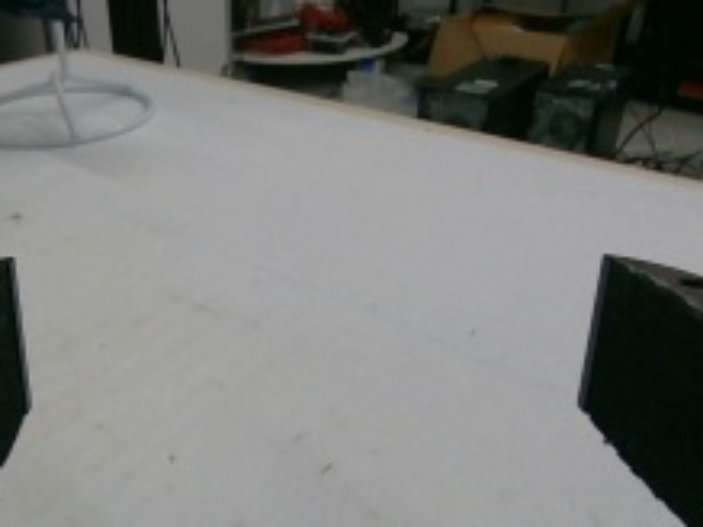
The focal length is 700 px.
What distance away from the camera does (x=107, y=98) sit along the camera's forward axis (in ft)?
1.698

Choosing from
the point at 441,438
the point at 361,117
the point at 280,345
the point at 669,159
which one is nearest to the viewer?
the point at 441,438

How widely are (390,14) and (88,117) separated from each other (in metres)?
3.032

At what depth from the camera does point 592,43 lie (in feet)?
8.331

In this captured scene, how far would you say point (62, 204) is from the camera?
348 mm

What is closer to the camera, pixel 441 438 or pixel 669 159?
pixel 441 438

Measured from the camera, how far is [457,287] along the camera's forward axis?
0.963 ft

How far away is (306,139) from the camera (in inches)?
17.48

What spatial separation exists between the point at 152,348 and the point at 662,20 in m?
2.710

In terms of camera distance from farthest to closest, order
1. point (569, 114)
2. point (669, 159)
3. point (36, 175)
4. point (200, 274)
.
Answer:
point (669, 159)
point (569, 114)
point (36, 175)
point (200, 274)

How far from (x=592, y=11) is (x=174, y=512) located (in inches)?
124.03

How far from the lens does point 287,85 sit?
9.793ft

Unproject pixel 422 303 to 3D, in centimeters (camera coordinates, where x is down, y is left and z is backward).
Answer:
(1.6, -2.6, -28.1)

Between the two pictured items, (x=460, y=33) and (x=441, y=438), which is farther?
(x=460, y=33)

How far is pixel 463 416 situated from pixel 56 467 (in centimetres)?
12.4

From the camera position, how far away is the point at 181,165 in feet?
1.318

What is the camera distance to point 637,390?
102 mm

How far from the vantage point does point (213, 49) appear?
8.016ft

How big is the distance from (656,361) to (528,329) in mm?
175

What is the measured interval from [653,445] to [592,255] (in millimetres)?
235

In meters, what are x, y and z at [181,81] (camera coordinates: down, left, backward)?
(-0.150, 0.140, -0.563)

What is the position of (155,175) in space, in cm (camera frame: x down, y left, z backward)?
(-5.1, 11.2, -38.8)

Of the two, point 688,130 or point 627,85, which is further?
point 688,130
